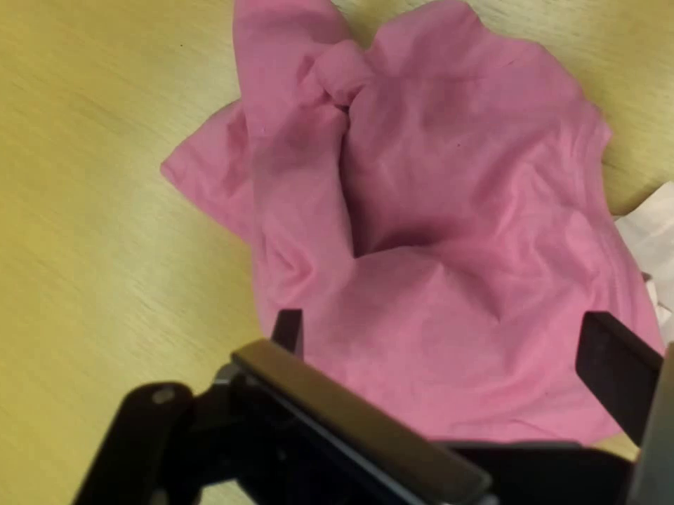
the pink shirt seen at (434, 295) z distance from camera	0.26 meters.
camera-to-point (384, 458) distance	0.08 meters.
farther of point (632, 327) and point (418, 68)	Point (418, 68).
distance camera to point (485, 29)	0.31 meters.
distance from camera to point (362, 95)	0.29 meters.
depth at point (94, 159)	0.41 meters.
